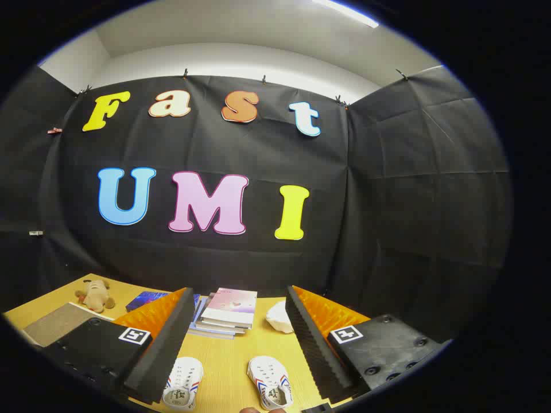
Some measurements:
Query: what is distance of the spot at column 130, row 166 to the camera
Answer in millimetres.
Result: approximately 699 millimetres
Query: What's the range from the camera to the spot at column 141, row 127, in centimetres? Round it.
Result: approximately 72 centimetres
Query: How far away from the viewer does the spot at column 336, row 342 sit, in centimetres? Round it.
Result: approximately 6 centimetres
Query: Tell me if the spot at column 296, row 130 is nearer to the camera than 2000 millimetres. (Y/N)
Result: Y
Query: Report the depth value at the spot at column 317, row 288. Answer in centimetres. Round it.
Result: approximately 100 centimetres
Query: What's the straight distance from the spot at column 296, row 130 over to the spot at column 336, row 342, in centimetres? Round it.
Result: approximately 111 centimetres
